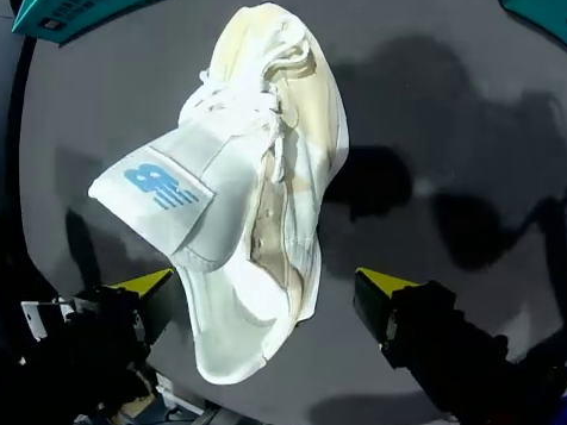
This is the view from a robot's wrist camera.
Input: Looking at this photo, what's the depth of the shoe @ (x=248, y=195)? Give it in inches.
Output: 4.4
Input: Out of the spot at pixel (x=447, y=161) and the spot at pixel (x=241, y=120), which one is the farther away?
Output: spot at pixel (x=447, y=161)
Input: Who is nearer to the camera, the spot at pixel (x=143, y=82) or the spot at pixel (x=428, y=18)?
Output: spot at pixel (x=428, y=18)
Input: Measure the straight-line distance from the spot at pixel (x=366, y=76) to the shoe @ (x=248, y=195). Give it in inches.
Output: 6.1
